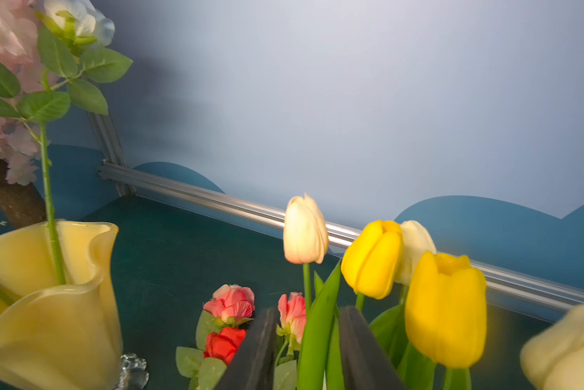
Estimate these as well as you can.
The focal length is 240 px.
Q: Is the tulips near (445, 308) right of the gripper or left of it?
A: Right.
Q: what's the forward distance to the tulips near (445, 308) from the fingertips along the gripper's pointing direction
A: 1.5 centimetres.
